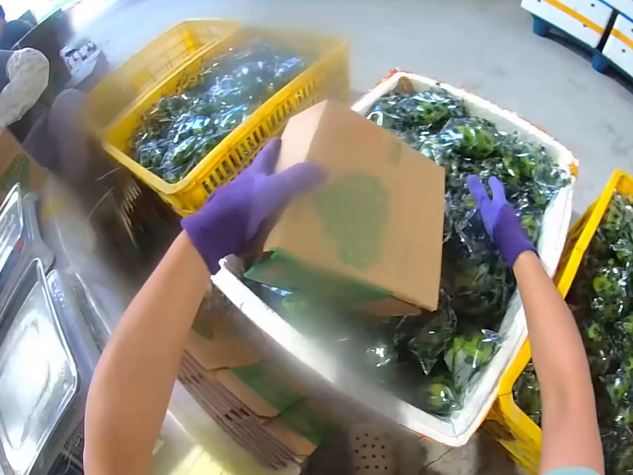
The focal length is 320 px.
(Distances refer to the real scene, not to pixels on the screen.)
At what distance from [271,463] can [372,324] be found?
0.250 m

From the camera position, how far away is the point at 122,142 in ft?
2.404

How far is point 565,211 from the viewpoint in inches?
16.29

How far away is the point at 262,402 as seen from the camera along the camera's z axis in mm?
436

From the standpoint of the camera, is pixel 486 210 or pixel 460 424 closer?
pixel 460 424

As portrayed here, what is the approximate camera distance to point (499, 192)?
445 millimetres

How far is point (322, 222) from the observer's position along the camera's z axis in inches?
11.31

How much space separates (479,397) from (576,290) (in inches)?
13.81

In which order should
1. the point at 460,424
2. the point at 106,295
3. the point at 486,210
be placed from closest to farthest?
the point at 460,424, the point at 486,210, the point at 106,295

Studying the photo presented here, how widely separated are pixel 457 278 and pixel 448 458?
1.444 ft

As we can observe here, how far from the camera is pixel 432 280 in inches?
12.65

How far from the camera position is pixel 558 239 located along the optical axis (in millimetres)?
396

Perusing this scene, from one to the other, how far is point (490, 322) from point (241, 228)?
1.264 ft

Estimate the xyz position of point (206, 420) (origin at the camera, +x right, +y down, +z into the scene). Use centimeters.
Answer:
(-16.0, 24.6, 37.0)

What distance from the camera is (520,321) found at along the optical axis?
348 mm

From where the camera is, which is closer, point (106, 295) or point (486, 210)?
point (486, 210)

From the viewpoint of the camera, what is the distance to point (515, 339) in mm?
336

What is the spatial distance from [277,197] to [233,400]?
1.051 ft

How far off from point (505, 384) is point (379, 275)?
0.737 ft

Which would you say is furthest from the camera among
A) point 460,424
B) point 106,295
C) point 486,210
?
point 106,295

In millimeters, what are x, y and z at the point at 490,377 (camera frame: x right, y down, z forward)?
(212, 171, 324)

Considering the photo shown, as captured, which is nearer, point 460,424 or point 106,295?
point 460,424

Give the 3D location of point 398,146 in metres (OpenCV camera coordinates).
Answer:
(0.096, -0.111, 0.365)
